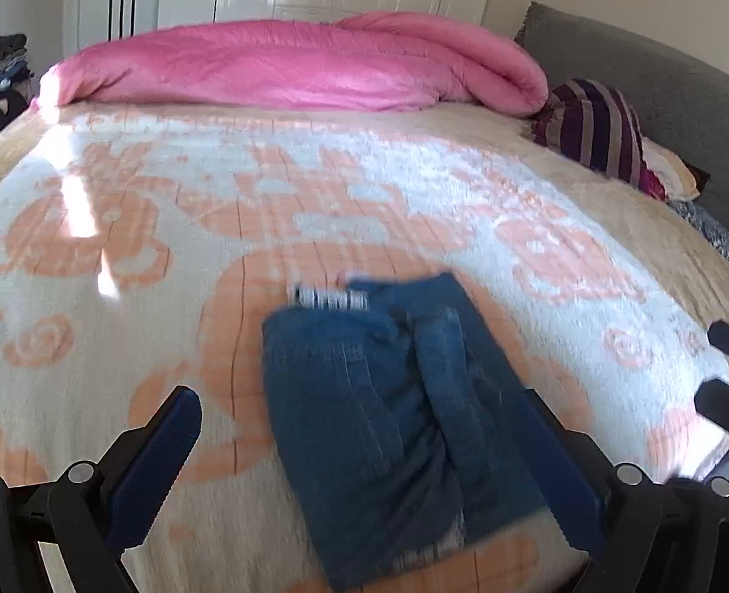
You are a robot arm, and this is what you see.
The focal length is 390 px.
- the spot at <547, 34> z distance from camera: 62 in
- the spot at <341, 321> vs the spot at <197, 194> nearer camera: the spot at <341, 321>
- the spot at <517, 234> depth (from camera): 20 in
